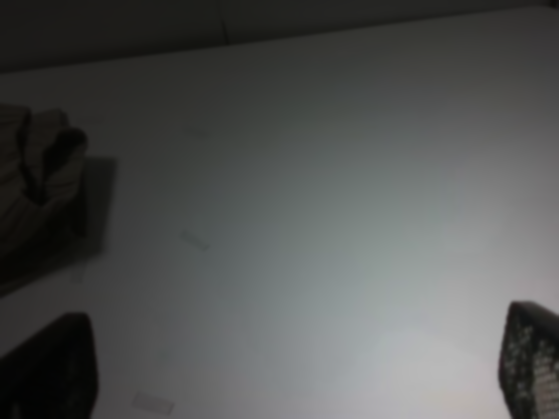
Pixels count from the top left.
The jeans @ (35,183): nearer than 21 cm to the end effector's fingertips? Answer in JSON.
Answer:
{"value": false}
